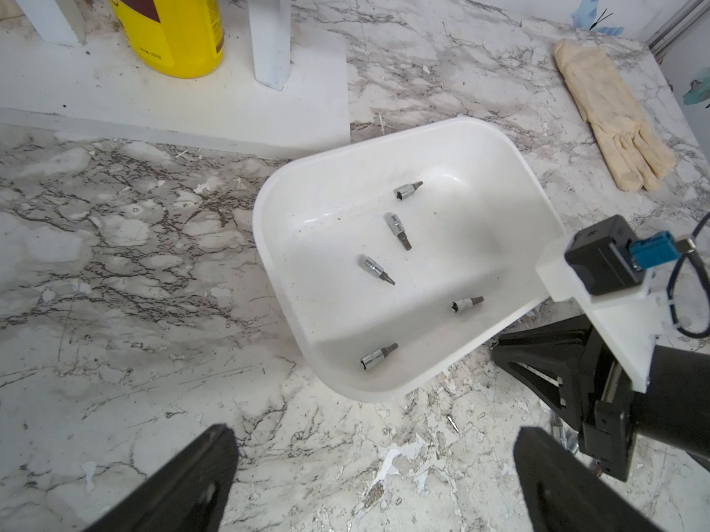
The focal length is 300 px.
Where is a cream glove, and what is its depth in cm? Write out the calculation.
Location: (640, 159)
Edges: (582, 47), (655, 189)
Size in the image = sqrt((655 - 582)**2 + (189 - 47)**2) = 160 px
True size ~ 23.6 cm
Distance = focal length * true size / size in the image = 300 * 23.6 / 160 = 44.2 cm
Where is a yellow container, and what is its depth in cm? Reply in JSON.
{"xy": [173, 30], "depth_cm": 21.7}
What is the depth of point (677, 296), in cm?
37.7
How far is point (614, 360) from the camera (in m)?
0.188
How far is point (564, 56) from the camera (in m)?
0.445
